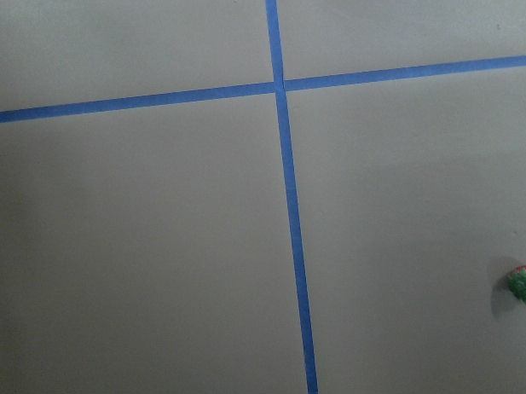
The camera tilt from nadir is 2 deg.
